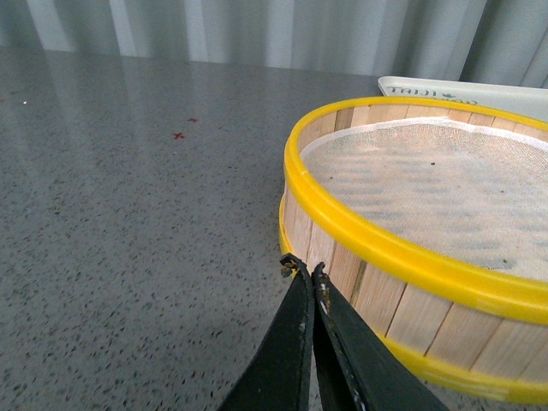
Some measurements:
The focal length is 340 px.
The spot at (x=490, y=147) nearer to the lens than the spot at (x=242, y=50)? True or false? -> True.
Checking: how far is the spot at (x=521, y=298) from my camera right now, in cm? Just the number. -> 11.7
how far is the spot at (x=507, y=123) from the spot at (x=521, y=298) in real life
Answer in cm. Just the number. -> 21.2
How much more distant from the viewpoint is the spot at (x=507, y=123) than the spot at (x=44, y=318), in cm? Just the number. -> 10.2
